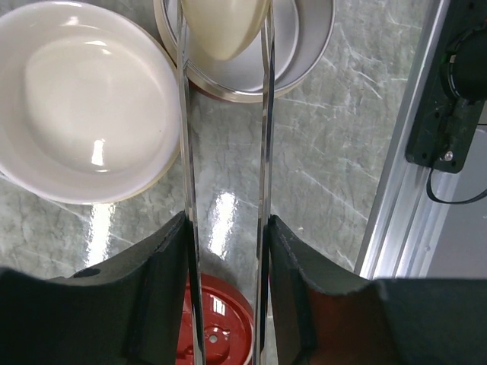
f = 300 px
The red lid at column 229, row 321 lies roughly 5.4 inches from the fingertips.
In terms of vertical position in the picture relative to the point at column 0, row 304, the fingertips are further up.
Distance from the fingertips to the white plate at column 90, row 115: 5.1 inches.
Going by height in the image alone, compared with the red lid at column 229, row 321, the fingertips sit higher.
